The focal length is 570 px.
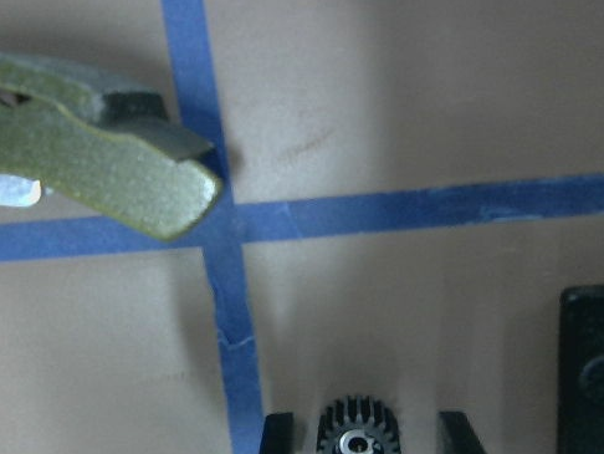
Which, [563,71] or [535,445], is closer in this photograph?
[563,71]

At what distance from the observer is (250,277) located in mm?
148

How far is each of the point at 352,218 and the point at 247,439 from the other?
2.74 inches

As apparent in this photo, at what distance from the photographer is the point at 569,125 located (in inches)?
5.22

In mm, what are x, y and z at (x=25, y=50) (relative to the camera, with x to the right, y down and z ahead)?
(-65, -42, 139)

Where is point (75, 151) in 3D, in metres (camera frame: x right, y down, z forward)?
(-0.044, -0.015, 0.114)

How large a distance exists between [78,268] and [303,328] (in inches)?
2.38

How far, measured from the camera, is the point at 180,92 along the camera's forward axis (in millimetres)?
138

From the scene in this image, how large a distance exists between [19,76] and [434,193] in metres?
0.093

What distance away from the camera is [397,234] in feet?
0.467

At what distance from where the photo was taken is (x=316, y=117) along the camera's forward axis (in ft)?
0.450

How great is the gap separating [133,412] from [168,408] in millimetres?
10

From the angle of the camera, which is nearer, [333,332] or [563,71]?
[563,71]

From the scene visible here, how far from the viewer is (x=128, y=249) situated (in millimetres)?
149

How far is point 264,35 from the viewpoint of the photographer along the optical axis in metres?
0.134

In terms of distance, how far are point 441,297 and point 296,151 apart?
52 mm

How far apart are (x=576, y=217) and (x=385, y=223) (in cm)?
4.6

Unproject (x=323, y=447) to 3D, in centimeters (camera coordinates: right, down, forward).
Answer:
(0.6, 5.8, 15.1)

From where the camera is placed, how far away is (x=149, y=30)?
0.445ft

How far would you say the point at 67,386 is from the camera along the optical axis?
160 mm
